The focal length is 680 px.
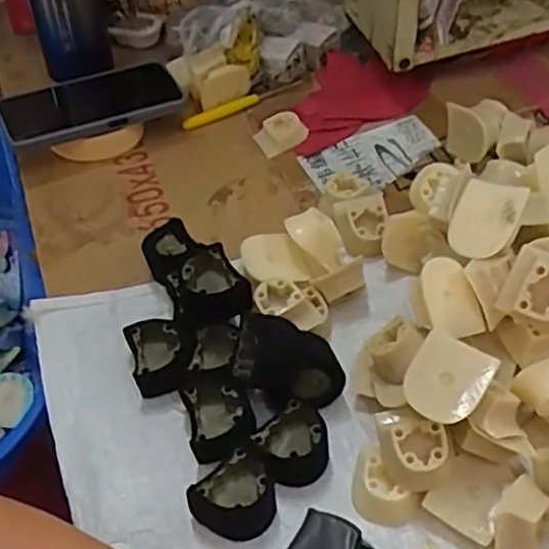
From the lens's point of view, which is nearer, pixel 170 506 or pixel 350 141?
pixel 170 506

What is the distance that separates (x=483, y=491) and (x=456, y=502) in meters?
0.03

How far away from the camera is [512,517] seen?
1.164ft

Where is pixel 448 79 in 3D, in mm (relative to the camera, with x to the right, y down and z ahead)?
(166, -184, 675)

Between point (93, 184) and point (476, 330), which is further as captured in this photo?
point (93, 184)

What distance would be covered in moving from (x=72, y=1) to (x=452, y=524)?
0.63 m

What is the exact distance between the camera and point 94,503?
1.330 ft

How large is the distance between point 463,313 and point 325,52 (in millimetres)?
369

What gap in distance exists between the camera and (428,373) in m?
0.38

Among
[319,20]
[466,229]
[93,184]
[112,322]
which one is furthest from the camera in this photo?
[319,20]

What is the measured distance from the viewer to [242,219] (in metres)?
0.59

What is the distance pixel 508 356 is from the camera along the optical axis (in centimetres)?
41.3

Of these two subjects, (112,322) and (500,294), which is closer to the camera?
(500,294)

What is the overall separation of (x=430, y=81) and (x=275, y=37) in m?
0.16

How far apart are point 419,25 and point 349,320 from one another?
0.922 feet

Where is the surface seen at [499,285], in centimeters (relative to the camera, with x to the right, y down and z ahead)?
(13.6, 0.8, 41.5)

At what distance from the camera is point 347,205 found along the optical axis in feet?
1.80

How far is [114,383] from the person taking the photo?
464 mm

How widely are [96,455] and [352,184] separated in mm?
293

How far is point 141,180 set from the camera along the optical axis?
606 millimetres

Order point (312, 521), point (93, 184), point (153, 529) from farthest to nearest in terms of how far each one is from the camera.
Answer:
1. point (93, 184)
2. point (153, 529)
3. point (312, 521)

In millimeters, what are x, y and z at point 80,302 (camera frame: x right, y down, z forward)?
(-146, 22, 506)

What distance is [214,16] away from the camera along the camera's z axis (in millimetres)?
667
